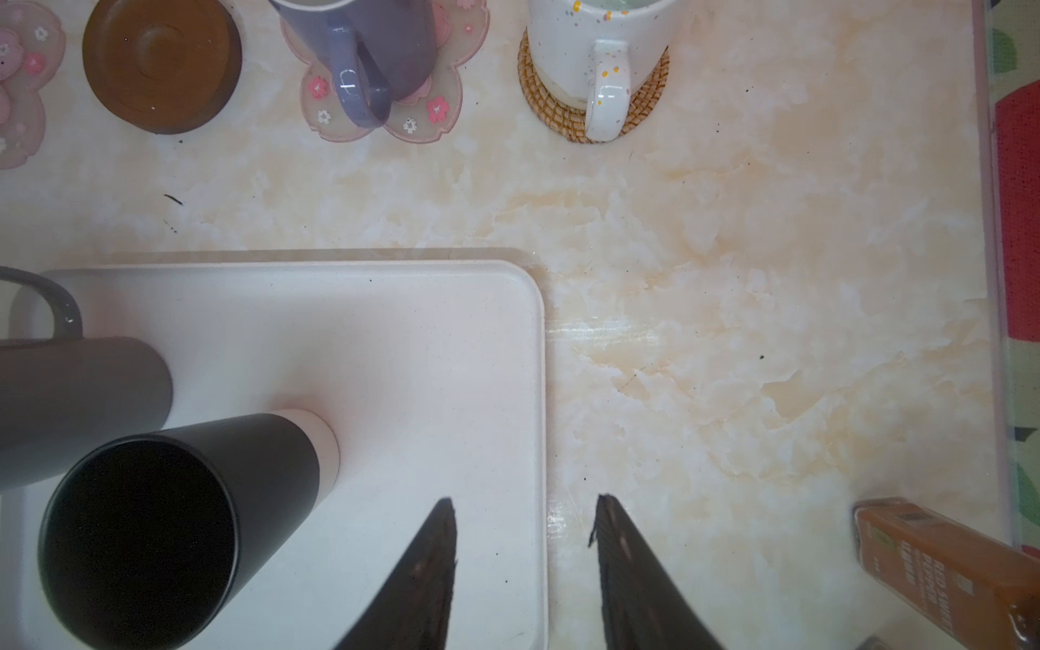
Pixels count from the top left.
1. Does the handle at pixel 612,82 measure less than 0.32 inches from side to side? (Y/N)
N.
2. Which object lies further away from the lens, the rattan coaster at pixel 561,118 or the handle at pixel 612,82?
The rattan coaster.
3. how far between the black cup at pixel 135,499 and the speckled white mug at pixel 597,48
12.2 inches.
